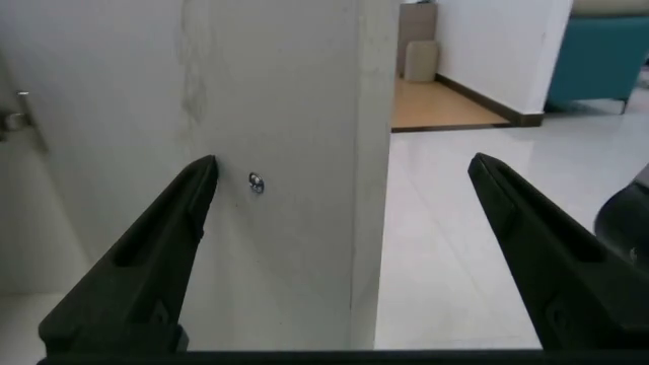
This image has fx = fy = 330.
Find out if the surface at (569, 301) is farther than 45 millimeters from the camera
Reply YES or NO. YES
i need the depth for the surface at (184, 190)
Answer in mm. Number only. 101
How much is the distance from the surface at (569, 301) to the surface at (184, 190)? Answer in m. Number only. 0.10
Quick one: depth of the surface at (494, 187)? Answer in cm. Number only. 10
